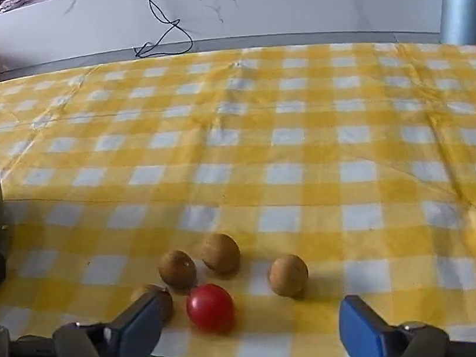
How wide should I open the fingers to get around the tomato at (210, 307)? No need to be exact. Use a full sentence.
In reality, the tomato at (210, 307) is 1 inch wide.
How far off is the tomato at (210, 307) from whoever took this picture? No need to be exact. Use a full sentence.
The tomato at (210, 307) appears at a camera distance of 10 inches.
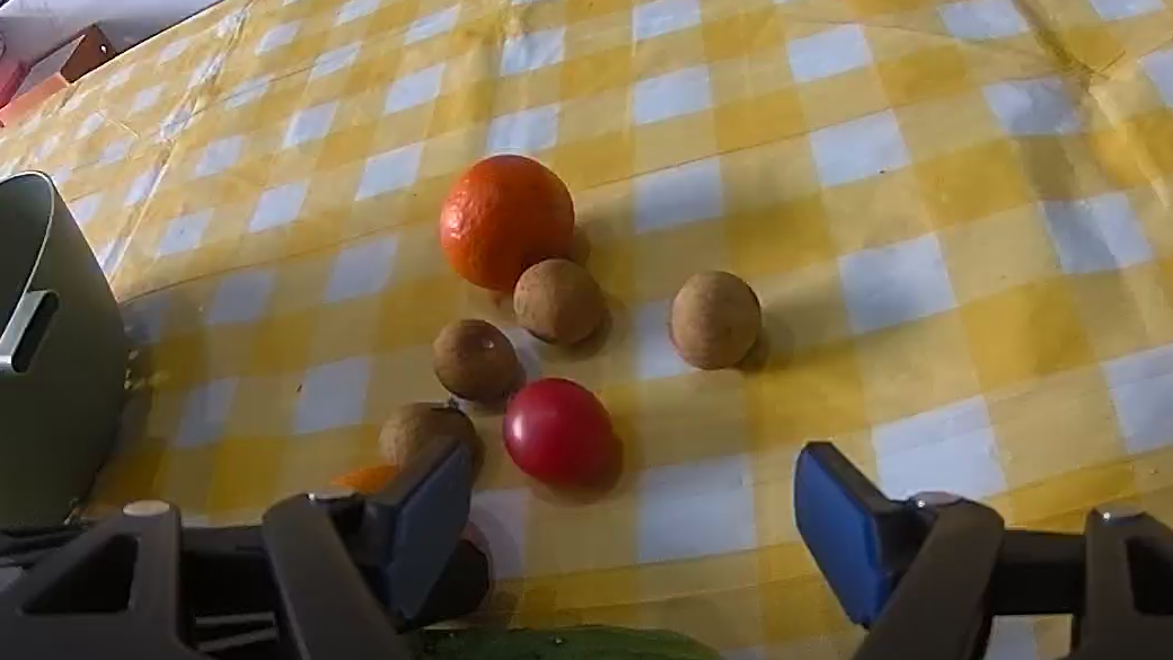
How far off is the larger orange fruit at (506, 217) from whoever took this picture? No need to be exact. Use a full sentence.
The larger orange fruit at (506, 217) appears at a camera distance of 10 inches.
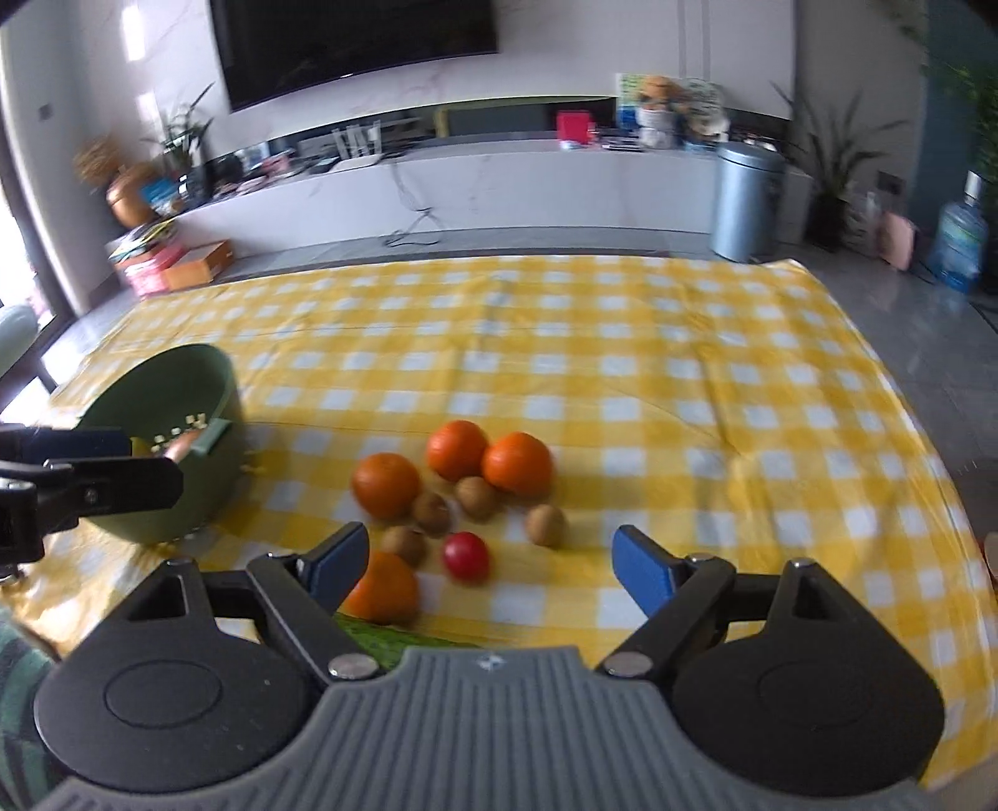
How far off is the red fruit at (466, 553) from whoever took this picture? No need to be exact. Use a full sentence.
The red fruit at (466, 553) appears at a camera distance of 10 inches.
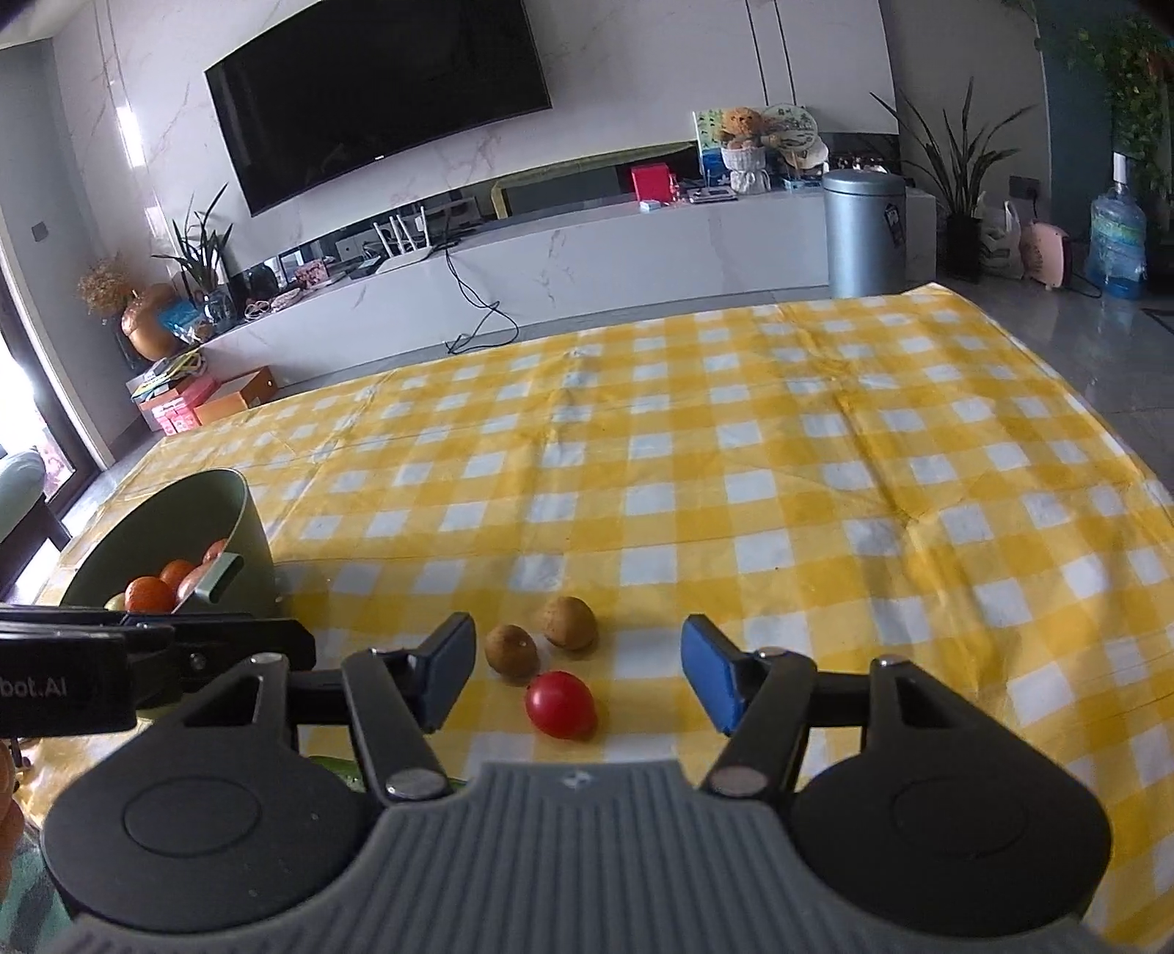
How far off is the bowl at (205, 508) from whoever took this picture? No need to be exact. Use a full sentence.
The bowl at (205, 508) appears at a camera distance of 14 inches.
